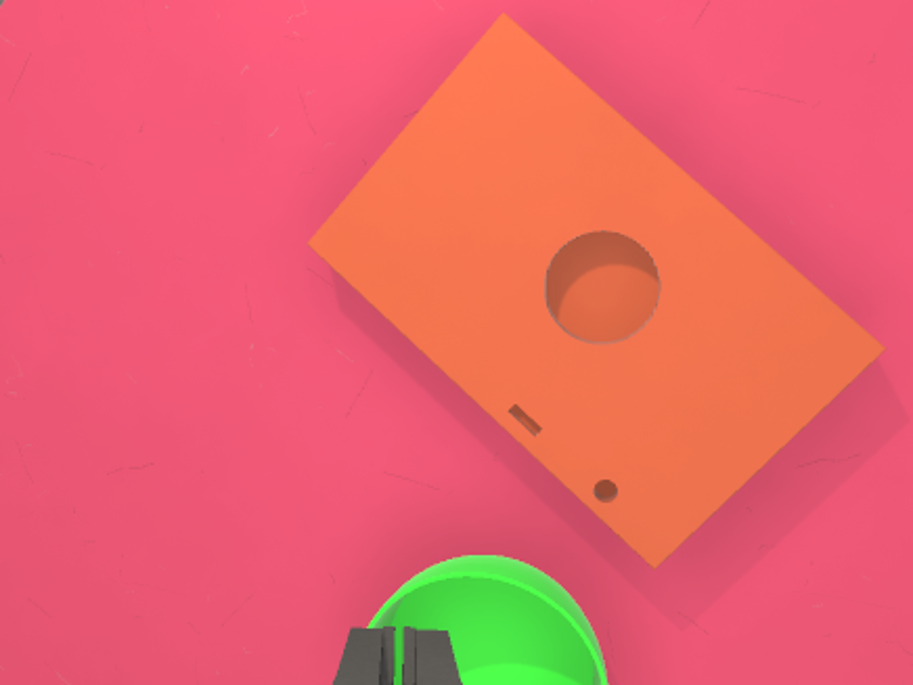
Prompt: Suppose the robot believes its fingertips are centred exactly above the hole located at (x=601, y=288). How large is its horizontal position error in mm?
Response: 44

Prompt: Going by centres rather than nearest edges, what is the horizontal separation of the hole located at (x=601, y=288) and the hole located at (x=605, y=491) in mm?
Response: 84

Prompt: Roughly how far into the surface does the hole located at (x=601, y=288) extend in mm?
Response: 13

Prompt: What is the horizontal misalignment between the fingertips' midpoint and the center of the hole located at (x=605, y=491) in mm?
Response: 52

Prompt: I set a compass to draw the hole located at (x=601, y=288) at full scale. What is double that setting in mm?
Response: 46

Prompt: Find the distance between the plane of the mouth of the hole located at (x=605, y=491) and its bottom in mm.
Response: 11

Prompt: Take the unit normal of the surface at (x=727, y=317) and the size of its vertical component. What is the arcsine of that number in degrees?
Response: 90

